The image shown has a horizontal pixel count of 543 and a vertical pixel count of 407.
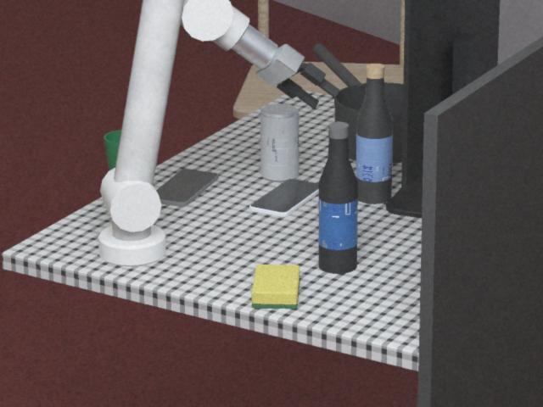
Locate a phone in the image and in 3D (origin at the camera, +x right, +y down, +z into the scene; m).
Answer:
(185, 186), at (-0.146, -0.028, 3.337)

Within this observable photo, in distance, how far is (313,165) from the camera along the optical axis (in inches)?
135.83

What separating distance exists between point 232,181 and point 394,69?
75.48 inches

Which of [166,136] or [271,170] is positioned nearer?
[271,170]

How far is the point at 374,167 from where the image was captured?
3256 mm

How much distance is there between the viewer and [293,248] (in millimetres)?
3111

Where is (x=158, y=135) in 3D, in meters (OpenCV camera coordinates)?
(-0.173, -0.104, 3.007)

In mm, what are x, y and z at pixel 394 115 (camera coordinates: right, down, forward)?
(214, -152, 3423)

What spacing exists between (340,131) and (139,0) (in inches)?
184.01

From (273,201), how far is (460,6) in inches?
17.50

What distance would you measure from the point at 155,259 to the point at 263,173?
0.392 m

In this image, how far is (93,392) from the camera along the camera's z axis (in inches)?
177.77

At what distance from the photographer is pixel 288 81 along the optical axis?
309.5 cm

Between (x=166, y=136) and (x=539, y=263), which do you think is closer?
(x=539, y=263)

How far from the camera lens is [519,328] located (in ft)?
9.903

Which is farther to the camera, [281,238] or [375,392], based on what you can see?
[375,392]

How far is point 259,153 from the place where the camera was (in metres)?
3.511

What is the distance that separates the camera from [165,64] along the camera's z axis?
2963 mm
